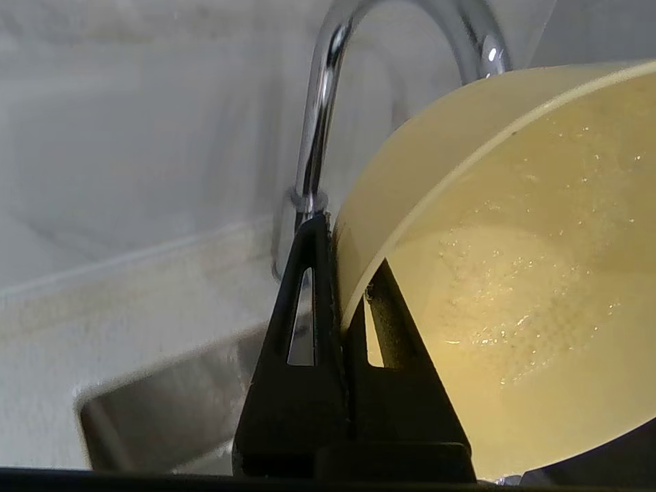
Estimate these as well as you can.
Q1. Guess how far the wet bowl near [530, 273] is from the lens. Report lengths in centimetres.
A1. 17.4 cm

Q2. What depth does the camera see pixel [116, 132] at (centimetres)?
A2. 41.6 cm

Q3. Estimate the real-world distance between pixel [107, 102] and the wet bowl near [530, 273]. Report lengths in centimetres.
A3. 38.9 cm

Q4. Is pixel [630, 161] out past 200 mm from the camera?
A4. no

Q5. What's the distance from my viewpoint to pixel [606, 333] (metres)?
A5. 0.165 m

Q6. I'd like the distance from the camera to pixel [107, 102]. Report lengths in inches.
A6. 15.7 in

